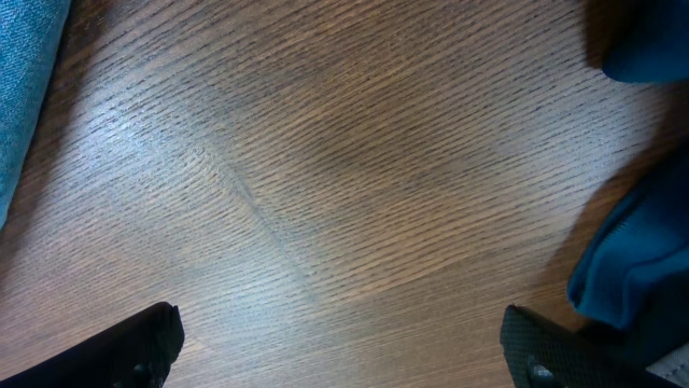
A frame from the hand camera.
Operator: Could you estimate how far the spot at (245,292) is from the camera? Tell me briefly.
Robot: Seen from the camera, the spot at (245,292) lies at a depth of 17.0 cm.
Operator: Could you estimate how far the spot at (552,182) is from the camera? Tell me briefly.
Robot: Seen from the camera, the spot at (552,182) lies at a depth of 13.7 cm.
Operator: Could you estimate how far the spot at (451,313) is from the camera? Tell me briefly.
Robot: Seen from the camera, the spot at (451,313) lies at a depth of 17.5 cm.
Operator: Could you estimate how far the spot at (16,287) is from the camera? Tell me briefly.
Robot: Seen from the camera, the spot at (16,287) lies at a depth of 17.1 cm.
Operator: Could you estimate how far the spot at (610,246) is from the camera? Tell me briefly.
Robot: Seen from the camera, the spot at (610,246) lies at a depth of 14.1 cm.
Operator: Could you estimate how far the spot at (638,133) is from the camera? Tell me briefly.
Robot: Seen from the camera, the spot at (638,133) lies at a depth of 12.7 cm.
